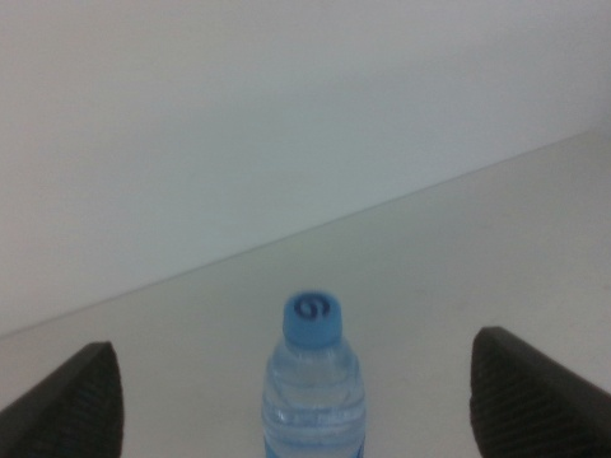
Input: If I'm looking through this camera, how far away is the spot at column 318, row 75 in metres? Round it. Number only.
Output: 0.52
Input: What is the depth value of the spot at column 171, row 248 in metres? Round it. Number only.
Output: 0.55
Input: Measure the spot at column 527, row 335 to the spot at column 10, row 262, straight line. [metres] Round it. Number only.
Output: 0.46
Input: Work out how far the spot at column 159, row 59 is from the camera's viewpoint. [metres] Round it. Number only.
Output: 0.44
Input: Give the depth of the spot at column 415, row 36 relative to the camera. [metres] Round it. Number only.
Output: 0.55
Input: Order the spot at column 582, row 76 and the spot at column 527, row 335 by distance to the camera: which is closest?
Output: spot at column 527, row 335
